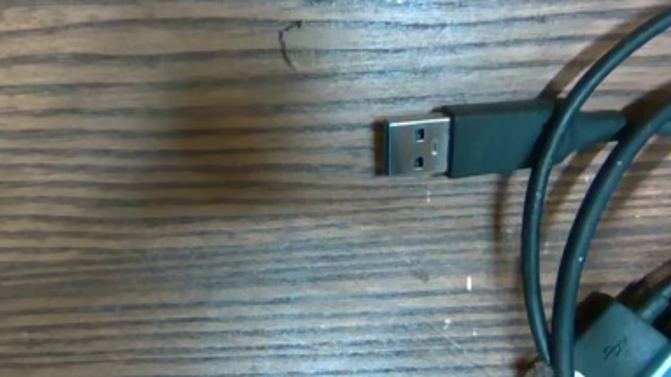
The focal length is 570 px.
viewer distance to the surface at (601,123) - 13.0 centimeters
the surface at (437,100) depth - 12.7 centimeters
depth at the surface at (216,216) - 12.6 centimeters
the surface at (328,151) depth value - 12.6 centimeters
